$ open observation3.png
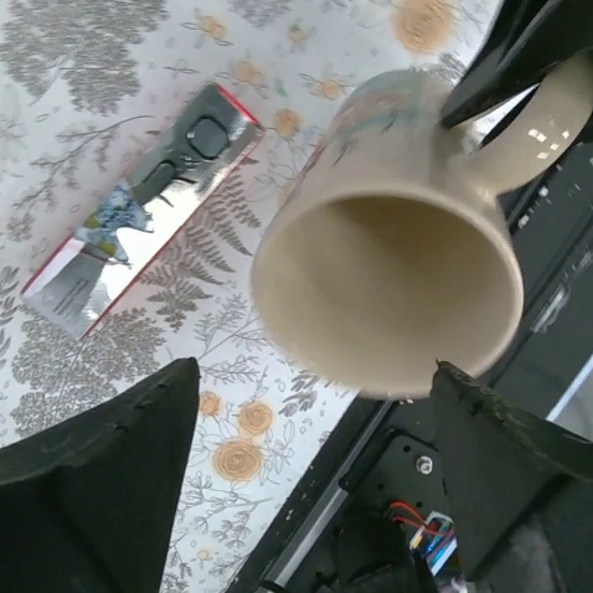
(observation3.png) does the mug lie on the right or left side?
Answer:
right
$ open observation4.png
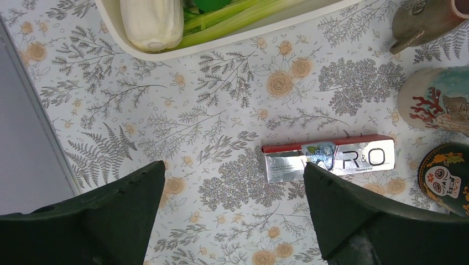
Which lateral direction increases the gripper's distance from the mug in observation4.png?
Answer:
left
